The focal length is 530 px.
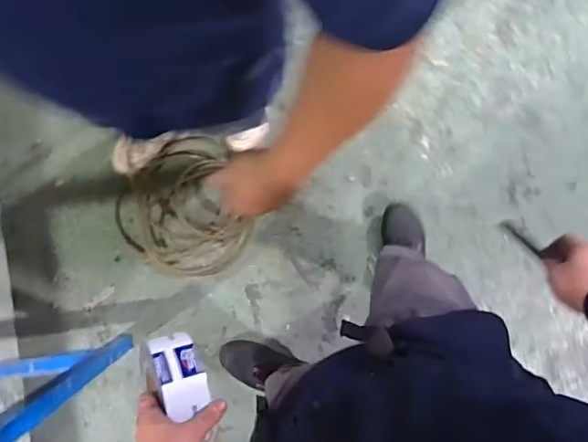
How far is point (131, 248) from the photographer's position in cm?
150.8

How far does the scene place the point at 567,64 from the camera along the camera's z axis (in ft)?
5.215

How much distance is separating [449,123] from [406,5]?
1292 millimetres

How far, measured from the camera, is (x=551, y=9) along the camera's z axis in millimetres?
1617

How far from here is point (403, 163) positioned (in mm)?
1545

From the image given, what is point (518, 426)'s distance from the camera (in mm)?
272

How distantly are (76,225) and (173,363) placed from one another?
0.995 metres

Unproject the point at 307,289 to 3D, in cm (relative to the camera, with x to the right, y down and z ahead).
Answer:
(3.8, 19.5, 152.9)

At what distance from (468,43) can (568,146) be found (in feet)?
1.437

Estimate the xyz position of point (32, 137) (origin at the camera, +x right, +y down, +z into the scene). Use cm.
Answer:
(-75.9, -24.2, 154.7)

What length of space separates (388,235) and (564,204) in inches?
24.15

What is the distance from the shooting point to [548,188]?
1.654m

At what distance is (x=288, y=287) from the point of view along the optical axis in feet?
4.999

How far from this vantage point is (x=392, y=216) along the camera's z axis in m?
1.477

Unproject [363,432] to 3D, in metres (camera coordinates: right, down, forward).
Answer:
(0.046, 0.139, 0.352)

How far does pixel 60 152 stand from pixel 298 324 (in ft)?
2.836

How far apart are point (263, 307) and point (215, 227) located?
0.264 m

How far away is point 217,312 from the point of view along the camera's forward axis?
59.98 inches
